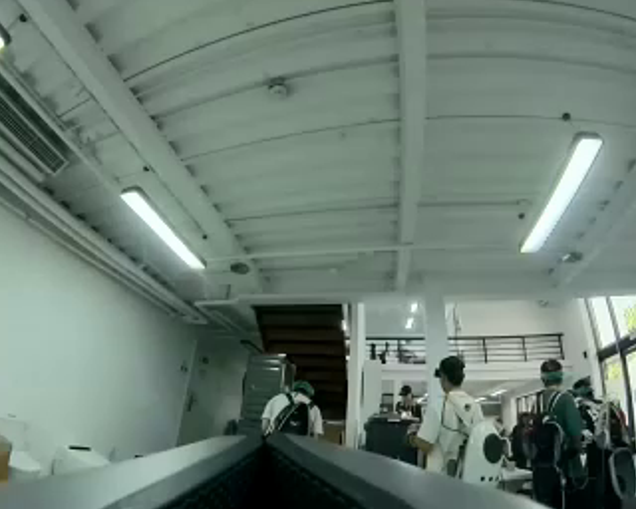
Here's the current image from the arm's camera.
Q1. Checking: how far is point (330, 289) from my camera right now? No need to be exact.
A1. 339 centimeters

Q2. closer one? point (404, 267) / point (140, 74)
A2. point (140, 74)

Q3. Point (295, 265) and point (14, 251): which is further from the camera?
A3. point (295, 265)

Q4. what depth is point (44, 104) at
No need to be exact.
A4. 146 centimeters

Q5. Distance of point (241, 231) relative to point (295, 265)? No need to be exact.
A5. 79 centimeters

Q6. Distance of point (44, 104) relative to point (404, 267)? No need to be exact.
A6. 326 centimeters

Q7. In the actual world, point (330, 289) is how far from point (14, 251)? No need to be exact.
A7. 322 centimeters

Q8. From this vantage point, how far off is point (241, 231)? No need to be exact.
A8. 282 centimeters

